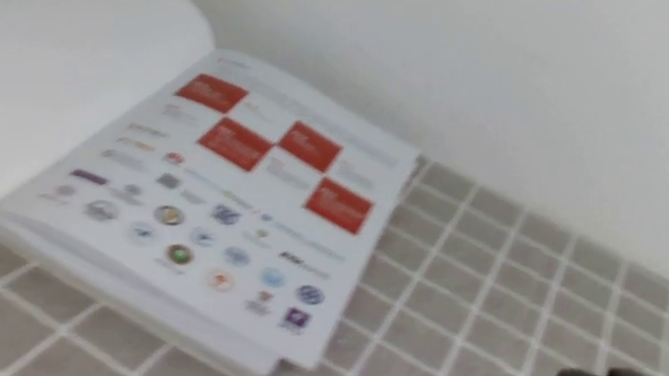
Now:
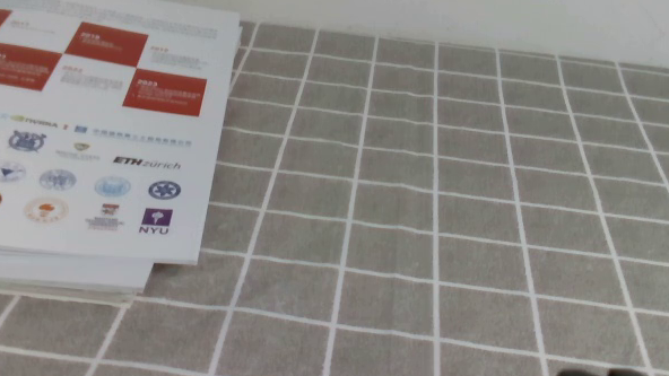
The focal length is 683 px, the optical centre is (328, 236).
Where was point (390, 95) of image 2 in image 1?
[516, 269]
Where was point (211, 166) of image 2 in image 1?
[352, 285]
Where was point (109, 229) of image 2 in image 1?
[258, 314]
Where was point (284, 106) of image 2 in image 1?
[425, 247]
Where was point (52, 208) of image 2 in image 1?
[224, 280]
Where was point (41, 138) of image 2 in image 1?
[236, 216]
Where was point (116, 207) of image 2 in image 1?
[270, 297]
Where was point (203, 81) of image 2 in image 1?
[371, 204]
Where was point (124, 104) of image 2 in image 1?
[304, 206]
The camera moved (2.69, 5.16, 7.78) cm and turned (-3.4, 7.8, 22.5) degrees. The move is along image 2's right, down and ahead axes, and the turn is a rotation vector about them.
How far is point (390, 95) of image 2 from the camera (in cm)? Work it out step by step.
Match in image 1: (516, 269)
Lens distortion: small
With the camera's turn undone = (516, 269) rotated by (3.4, -7.8, -22.5) degrees = (412, 174)
Disparity in y = 174 − 95 = 79 px
Pixels from centre = 174 − 236 = -62 px
Depth = (focal length × move down − pixels from centre × move ahead) / disparity = (683 × 5.16 − (-62) × 7.78) / 79 = (3524.28 − (-482.36)) / 79 = 4006.64 / 79 = 50.7 cm
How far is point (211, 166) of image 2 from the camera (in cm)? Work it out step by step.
Match in image 1: (352, 285)
Lens distortion: small
With the camera's turn undone = (352, 285) rotated by (3.4, -7.8, -22.5) degrees = (270, 251)
Disparity in y = 251 − 166 = 85 px
Pixels from centre = 251 − 236 = 15 px
Depth = (focal length × move down − pixels from centre × move ahead) / disparity = (683 × 5.16 − 15 × 7.78) / 85 = (3524.28 − 116.7) / 85 = 3407.58 / 85 = 40.1 cm
